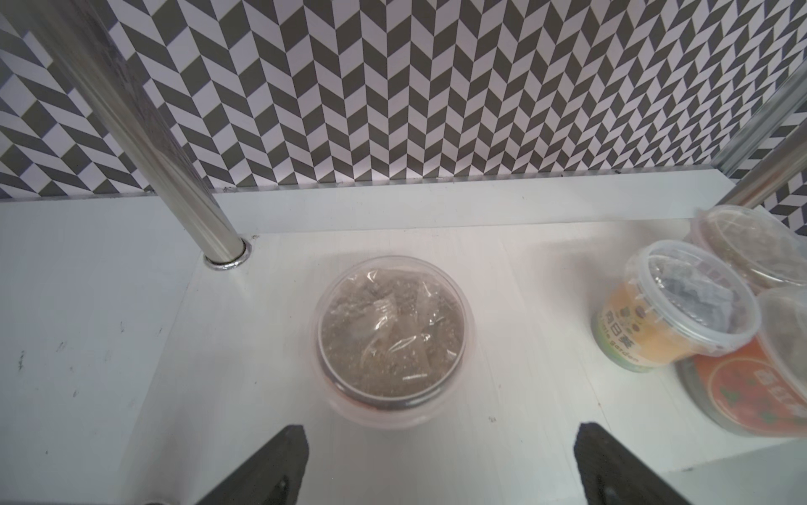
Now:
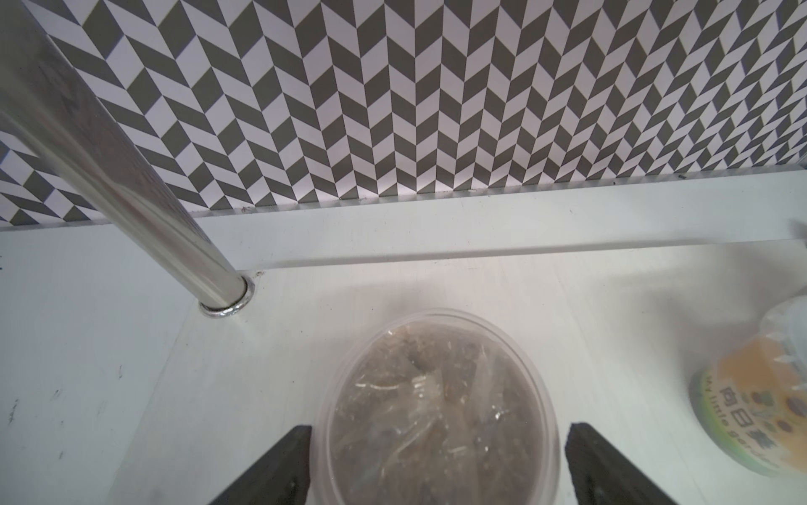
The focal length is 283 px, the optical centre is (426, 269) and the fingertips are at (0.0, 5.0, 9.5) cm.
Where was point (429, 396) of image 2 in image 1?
[389, 310]
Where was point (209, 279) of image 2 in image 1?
[216, 237]
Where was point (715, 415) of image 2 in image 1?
[603, 332]
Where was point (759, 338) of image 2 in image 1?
[624, 272]
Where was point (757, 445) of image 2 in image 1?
[624, 346]
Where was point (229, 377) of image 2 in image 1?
[236, 314]
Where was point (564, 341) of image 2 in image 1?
[503, 289]
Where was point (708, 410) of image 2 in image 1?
[600, 331]
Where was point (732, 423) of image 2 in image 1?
[611, 335]
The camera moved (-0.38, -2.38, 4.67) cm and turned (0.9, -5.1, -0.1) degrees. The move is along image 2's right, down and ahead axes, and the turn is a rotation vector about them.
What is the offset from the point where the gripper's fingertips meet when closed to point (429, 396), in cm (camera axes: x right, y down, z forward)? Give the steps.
Same point in image 1: (389, 310)
Lens distortion: small
Corrected for the turn = (389, 310) rotated by (-0.9, 5.1, 0.1) degrees = (414, 314)
Shift in y = 314 − 396 = -82 px
Pixels from centre = 314 − 269 = 45 px
Depth = (focal length × move down − pixels from centre × move ahead) / shift = (283 × (-2.38) − 45 × 4.67) / (-82) = (-673.54 − 210.15) / (-82) = -883.69 / (-82) = 10.8 cm
Right of the camera ≈ 0.1 cm
Down from the camera ≈ 4.5 cm
From the fingertips = (right, down, depth) − fingertips = (0.1, 4.5, 10.8) − (0.0, 5.0, 9.5) = (0.1, -0.5, 1.3) cm
Between the fingers? maybe
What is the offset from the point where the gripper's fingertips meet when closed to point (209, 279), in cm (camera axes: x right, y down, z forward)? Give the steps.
Same point in image 1: (216, 237)
Lens distortion: small
Corrected for the turn = (216, 237) rotated by (-0.9, 5.1, 0.1) degrees = (253, 243)
Shift in x = 253 − 209 = 44 px
Pixels from centre = 253 − 426 = -173 px
Depth = (focal length × move right − pixels from centre × move ahead) / shift = (283 × (-0.38) − (-173) × 4.67) / 44 = (-107.54 − (-807.91)) / 44 = 700.37 / 44 = 15.9 cm
Right of the camera = (x − centre x) × depth / focal length = (209 − 426) × 15.9 / 283 = -12.2 cm
Down from the camera = (y − centre y) × depth / focal length = (279 − 269) × 15.9 / 283 = 0.6 cm
From the fingertips = (right, down, depth) − fingertips = (-12.2, 0.6, 15.9) − (0.0, 5.0, 9.5) = (-12.2, -4.4, 6.4) cm
Between the fingers? no
